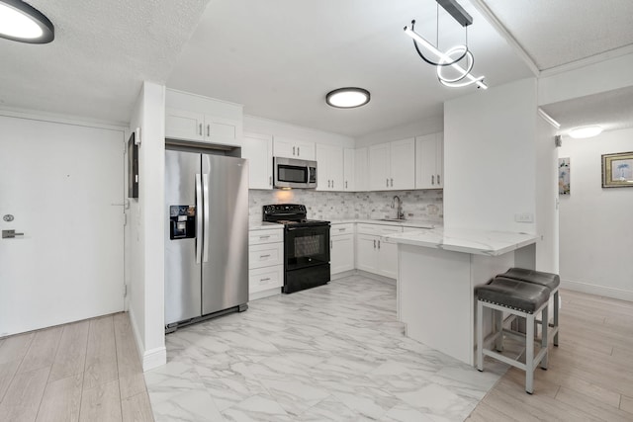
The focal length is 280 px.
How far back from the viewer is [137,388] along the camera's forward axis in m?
1.92

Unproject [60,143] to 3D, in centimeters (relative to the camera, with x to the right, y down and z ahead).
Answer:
(-269, -71, 296)

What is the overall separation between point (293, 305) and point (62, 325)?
2423mm

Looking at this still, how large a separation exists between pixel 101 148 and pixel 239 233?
1830mm

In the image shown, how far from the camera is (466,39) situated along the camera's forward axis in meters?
2.06

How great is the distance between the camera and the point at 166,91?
2994mm

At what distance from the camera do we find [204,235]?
2869mm

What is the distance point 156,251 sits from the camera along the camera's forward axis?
2182mm

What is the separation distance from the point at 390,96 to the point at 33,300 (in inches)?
170

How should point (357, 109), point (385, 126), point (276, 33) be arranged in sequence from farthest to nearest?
1. point (385, 126)
2. point (357, 109)
3. point (276, 33)

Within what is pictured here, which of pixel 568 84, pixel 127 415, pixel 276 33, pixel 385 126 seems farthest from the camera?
pixel 385 126

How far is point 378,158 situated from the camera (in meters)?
4.79

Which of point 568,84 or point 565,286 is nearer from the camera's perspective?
point 568,84

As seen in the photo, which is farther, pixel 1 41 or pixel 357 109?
pixel 357 109

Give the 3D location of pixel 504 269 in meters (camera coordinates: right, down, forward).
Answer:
(1.77, 0.55, 2.65)

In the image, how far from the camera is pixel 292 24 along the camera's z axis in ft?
6.29

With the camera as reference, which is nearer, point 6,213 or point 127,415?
point 127,415

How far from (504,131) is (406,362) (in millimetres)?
2413

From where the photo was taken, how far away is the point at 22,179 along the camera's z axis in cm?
278

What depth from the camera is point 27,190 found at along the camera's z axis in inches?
110

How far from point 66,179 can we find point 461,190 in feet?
14.1

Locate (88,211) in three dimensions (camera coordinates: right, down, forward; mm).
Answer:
(-2523, 0, 3115)

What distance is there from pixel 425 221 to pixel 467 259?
7.52 ft
